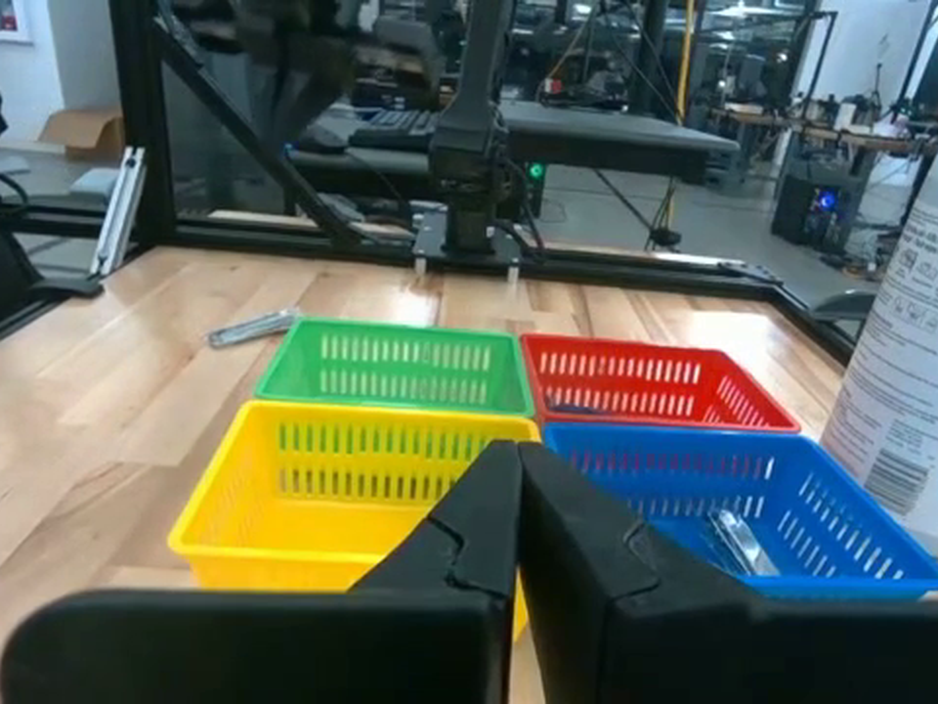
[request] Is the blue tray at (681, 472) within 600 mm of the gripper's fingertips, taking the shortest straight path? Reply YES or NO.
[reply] YES
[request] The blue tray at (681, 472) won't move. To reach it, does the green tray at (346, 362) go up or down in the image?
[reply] down
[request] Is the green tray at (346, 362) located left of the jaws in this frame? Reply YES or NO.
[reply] YES
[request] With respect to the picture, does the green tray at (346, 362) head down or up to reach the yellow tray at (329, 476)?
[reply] down
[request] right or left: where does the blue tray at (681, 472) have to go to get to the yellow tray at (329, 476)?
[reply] left
